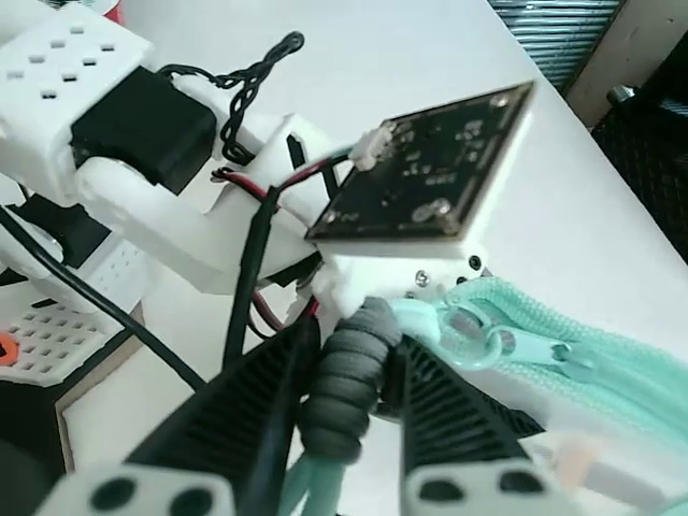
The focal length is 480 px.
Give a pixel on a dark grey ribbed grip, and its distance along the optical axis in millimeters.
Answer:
(342,392), 116 millimeters

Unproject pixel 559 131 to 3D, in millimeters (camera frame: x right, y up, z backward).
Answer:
(220, 136, -523)

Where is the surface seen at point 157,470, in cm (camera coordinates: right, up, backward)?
(-3.2, -3.5, -7.9)

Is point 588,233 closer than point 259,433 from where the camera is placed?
No

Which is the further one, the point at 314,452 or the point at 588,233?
the point at 588,233

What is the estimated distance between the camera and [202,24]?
1.869ft

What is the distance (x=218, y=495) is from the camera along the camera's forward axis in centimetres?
7.5

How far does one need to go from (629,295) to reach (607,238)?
59mm

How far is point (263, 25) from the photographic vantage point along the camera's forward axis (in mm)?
593

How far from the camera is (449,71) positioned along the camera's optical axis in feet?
1.993

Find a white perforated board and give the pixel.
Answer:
[65, 324]

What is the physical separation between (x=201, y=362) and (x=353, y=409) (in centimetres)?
29.4

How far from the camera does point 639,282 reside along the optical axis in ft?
1.509

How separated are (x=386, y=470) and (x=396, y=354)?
256mm

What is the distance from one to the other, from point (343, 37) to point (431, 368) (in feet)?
1.897

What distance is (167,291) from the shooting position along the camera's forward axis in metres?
0.401

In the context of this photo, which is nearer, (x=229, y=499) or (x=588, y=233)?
(x=229, y=499)

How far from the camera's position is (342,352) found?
0.124 metres

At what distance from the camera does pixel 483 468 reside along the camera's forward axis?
78 millimetres
